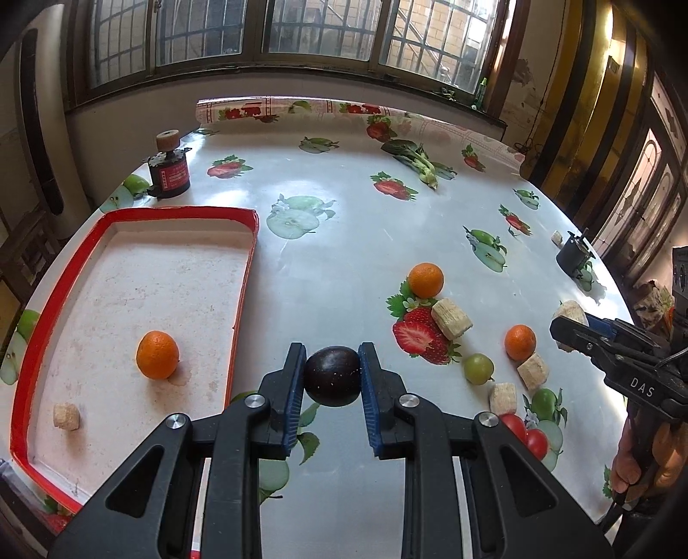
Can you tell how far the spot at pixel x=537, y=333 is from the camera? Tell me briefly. About 24.0cm.
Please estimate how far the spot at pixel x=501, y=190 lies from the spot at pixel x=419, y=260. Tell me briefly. They're about 42.7cm apart.
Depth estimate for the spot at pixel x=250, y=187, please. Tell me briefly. Estimated at 34.4cm.
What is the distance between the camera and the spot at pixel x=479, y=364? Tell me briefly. Close to 18.5cm.
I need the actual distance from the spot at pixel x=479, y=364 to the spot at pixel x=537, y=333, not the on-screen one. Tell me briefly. Around 13.7cm.
